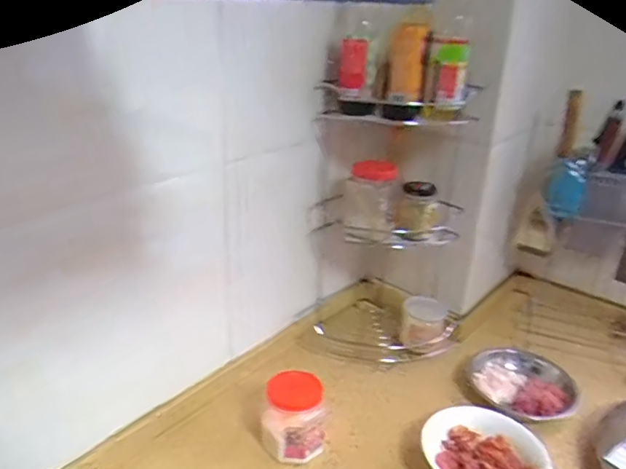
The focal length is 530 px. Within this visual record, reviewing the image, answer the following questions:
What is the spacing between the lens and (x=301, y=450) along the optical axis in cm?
83.7

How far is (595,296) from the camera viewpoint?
1.338m

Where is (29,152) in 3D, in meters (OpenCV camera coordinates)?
(-0.380, -0.110, 0.714)

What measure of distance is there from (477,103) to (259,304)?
57.4 cm

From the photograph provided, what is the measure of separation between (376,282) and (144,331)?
64.6cm

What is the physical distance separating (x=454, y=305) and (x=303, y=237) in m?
0.384

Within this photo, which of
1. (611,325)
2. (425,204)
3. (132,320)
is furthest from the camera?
(611,325)

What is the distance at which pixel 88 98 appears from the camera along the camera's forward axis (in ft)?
2.334

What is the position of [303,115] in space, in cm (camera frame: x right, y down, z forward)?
(-1.7, -22.8, 102.3)

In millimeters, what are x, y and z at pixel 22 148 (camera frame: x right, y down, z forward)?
(-388, -115, 711)

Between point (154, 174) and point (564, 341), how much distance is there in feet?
3.158

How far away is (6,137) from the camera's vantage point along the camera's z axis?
70.4 cm

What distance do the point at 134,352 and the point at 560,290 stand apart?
1068 mm

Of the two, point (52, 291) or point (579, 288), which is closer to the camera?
point (52, 291)

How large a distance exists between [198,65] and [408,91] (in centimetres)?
39.2

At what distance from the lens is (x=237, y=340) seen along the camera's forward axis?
1.018m

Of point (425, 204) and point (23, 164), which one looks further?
point (425, 204)

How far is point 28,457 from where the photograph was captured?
2.296ft

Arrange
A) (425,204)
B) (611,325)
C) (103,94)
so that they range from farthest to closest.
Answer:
(611,325) → (425,204) → (103,94)

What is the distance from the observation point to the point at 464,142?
3.465ft

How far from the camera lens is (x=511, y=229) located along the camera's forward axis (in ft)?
4.376

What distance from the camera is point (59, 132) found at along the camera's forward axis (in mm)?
718
